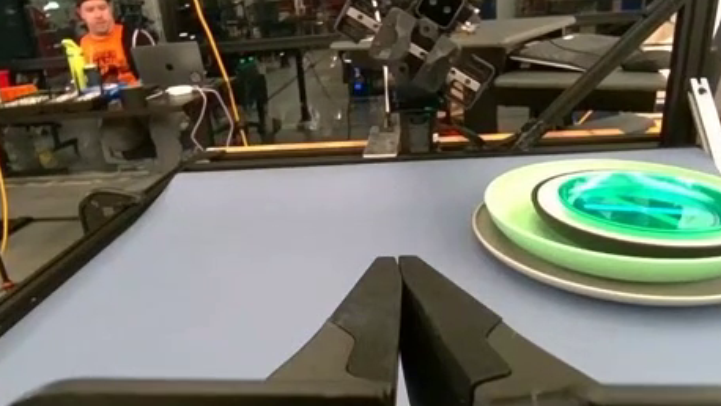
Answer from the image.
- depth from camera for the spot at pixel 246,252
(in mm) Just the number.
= 527
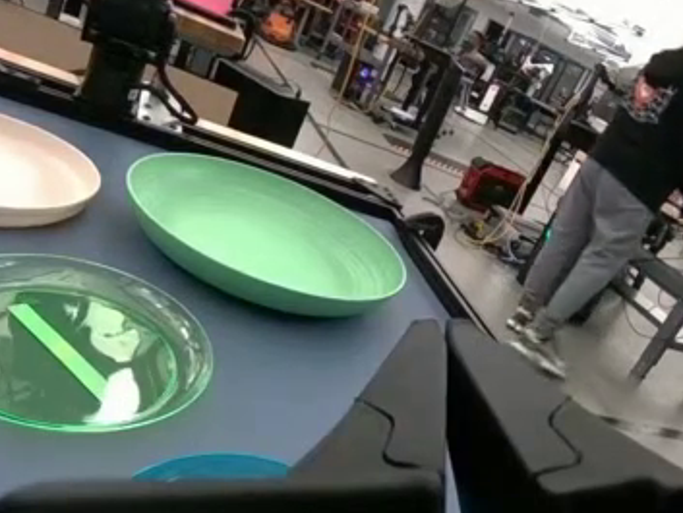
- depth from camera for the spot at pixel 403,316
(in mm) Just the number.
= 573
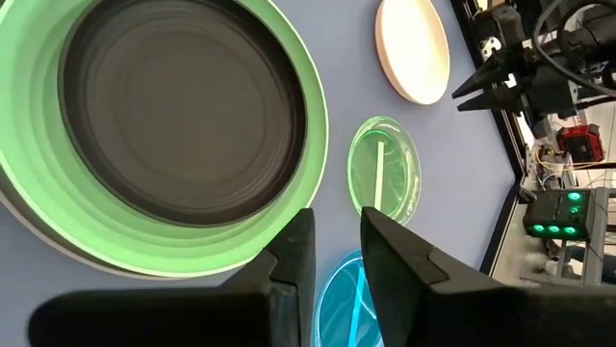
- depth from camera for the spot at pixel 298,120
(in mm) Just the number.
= 309
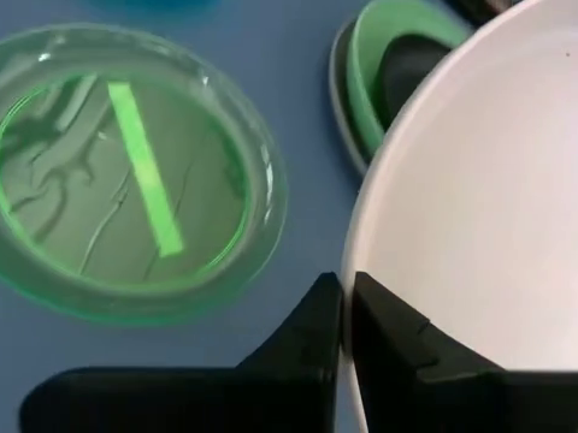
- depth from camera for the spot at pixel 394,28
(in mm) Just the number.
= 345
